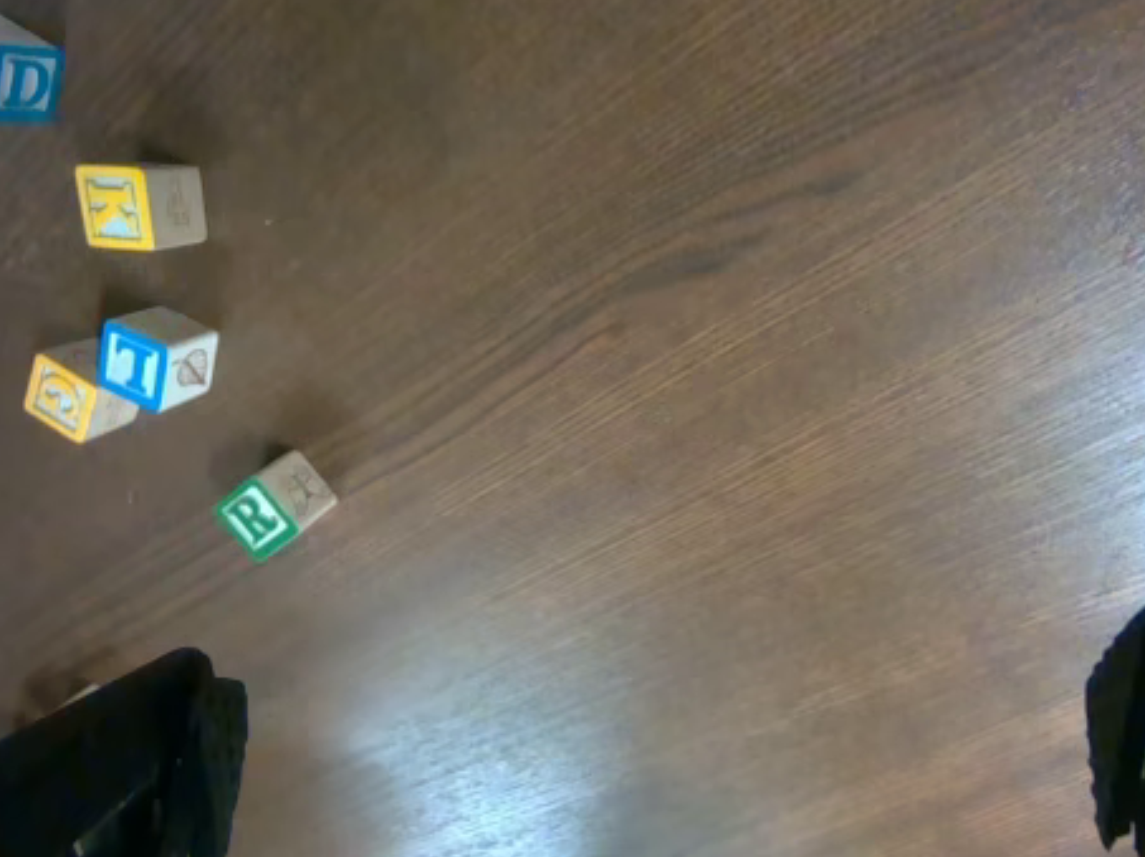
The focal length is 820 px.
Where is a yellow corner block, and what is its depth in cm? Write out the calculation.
Pixel: (112, 185)
Edges: (109, 166), (121, 249)
Apparent size = sqrt((121 - 109)^2 + (249 - 166)^2) = 84 px
Actual size ≈ 3.0 cm
Distance from the camera = focal length * actual size / apparent size = 820 * 3.0 / 84 = 29.3 cm
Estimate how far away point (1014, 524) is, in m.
0.304
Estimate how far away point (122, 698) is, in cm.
7.5
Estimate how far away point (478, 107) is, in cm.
29.7
